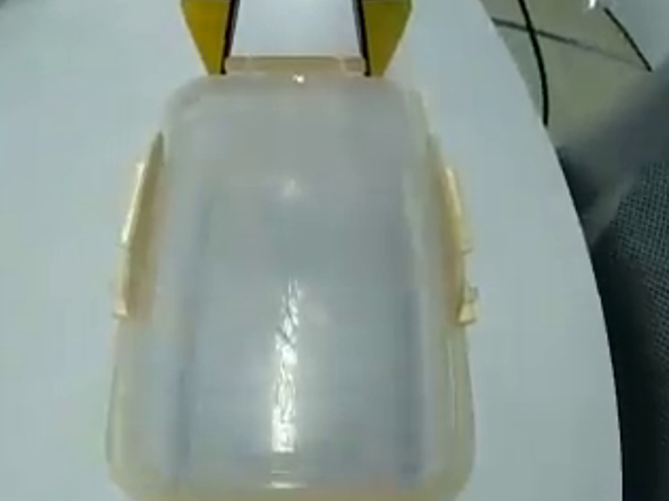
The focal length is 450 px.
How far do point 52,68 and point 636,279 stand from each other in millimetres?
467

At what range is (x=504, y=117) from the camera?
11.79 inches

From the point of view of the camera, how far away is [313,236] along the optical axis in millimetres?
196

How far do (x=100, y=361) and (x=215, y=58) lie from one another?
6.02 inches

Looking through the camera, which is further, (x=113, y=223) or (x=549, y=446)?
(x=113, y=223)

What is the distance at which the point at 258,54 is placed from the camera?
1.021 ft

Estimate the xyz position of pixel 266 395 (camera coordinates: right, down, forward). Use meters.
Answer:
(-0.025, 0.054, 0.160)

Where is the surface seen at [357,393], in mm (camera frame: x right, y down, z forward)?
(9, 54, 163)

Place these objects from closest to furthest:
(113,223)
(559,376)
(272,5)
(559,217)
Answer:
(559,376)
(113,223)
(559,217)
(272,5)

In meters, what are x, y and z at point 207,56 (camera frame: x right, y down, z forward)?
(-0.053, -0.086, 0.177)

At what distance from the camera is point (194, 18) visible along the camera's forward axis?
0.531ft

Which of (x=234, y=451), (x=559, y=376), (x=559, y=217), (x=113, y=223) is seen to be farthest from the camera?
(x=559, y=217)

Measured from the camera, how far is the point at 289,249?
19.2cm

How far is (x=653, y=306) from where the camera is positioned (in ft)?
0.766

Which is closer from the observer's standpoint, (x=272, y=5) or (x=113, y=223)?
(x=113, y=223)

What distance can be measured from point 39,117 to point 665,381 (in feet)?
1.521

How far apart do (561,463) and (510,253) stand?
0.118 metres

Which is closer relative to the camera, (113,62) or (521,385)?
(521,385)

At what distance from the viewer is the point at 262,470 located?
146 millimetres

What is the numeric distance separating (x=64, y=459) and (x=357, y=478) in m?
0.140

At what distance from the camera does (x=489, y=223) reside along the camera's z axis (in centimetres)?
25.2

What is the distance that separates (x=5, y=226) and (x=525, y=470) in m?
0.329

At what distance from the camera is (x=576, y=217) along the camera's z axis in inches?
10.35
